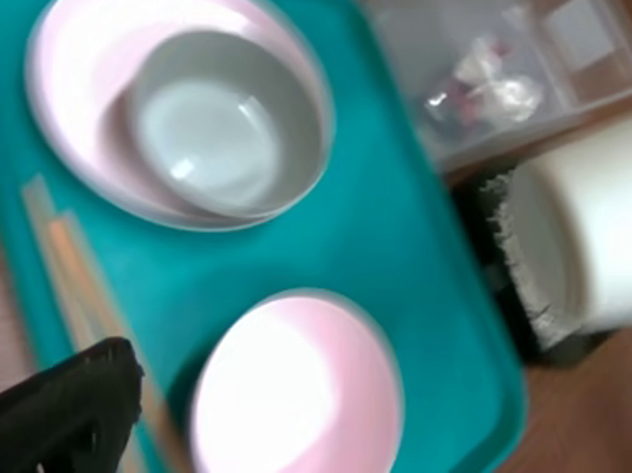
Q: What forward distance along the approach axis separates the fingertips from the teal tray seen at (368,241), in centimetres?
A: 27.1 centimetres
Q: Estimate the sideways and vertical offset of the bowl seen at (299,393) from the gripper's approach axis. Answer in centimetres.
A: 5.7 centimetres left and 18.0 centimetres down
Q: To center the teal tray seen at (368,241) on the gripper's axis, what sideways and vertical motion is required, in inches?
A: 0.9 inches left and 5.8 inches down
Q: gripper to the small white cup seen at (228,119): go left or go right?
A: left
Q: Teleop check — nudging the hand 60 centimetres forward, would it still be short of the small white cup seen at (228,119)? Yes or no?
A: no
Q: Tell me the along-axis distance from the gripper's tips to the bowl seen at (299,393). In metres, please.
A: 0.156 metres
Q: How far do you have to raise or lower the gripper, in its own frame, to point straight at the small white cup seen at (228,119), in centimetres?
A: 5.0 centimetres down
